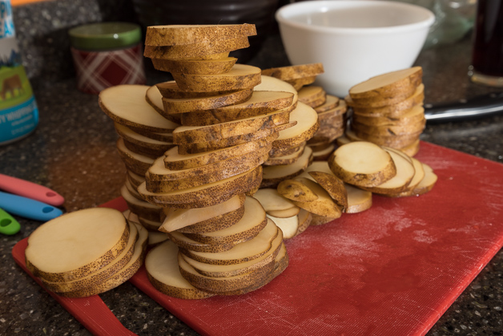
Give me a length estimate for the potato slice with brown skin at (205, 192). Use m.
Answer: I'd guess 0.079 meters.
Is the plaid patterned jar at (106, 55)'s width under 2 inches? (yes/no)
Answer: no
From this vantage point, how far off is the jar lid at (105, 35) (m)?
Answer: About 0.841 meters from the camera.
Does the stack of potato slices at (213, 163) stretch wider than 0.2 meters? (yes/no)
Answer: no
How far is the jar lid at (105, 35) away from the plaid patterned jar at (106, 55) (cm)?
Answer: About 2.6 centimeters.
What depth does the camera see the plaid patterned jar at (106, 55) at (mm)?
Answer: About 856 millimeters from the camera.
